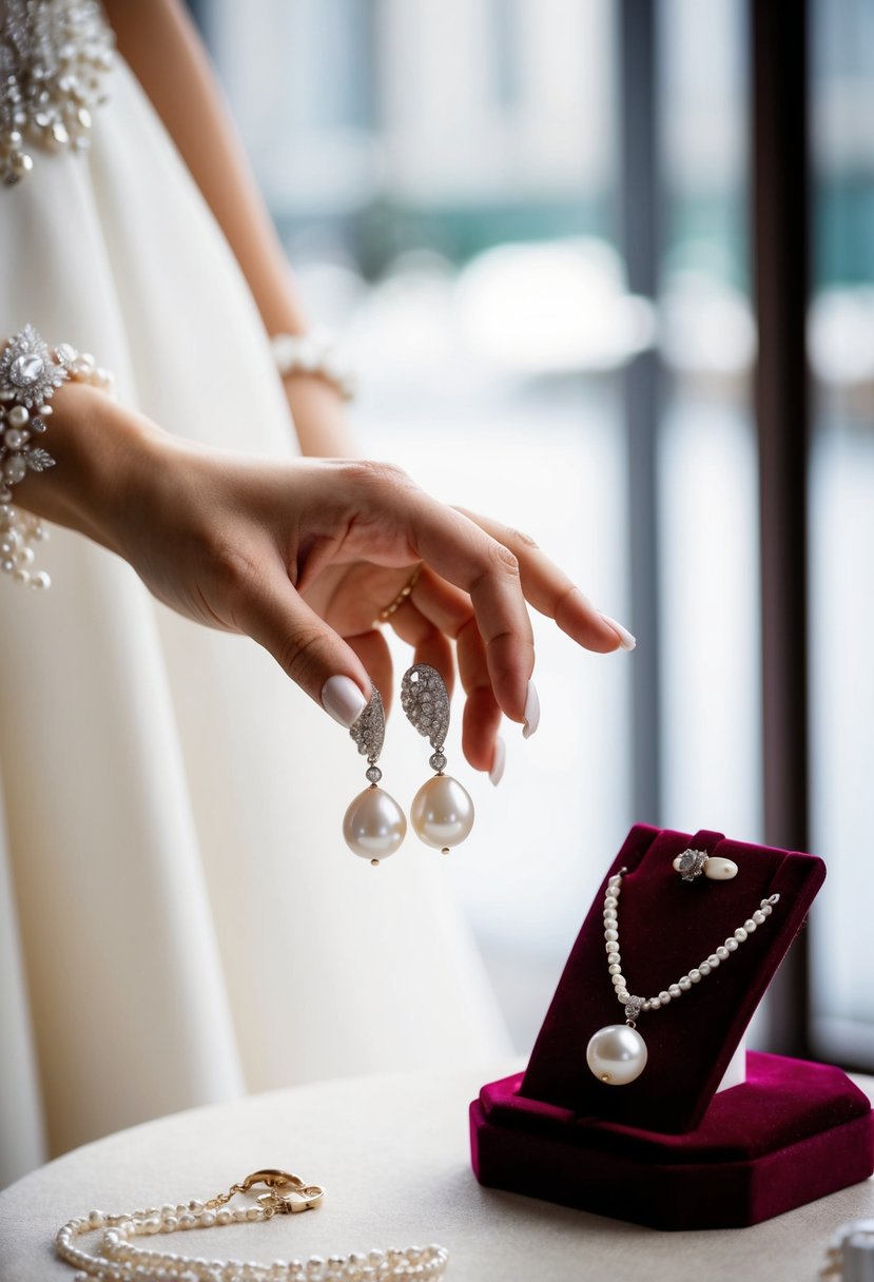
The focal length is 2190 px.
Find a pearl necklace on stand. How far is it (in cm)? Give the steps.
Pixel: (624, 1040)
Opposite edges: (590, 1068), (771, 896)
Size in the image = √((771 − 590)² + (1068 − 896)²) = 250 px
True size ≈ 8.0 cm
Depth = focal length × true size ÷ size in the image = 2190 × 8.0 ÷ 250 = 70.1 cm
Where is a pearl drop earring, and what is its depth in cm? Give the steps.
Pixel: (440, 791)
Opposite edges: (420, 663), (447, 853)
Size in the image = √((447 − 420)² + (853 − 663)²) = 192 px
True size ≈ 6.5 cm
Depth = focal length × true size ÷ size in the image = 2190 × 6.5 ÷ 192 = 74.1 cm
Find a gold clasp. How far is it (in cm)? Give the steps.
Pixel: (277, 1195)
Opposite edges: (210, 1198), (323, 1192)
Size in the image = √((323 − 210)² + (1198 − 1192)²) = 113 px
True size ≈ 3.8 cm
Depth = focal length × true size ÷ size in the image = 2190 × 3.8 ÷ 113 = 73.6 cm
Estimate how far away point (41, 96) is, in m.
0.954
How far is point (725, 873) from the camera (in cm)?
73.5
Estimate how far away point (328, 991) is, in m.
0.956
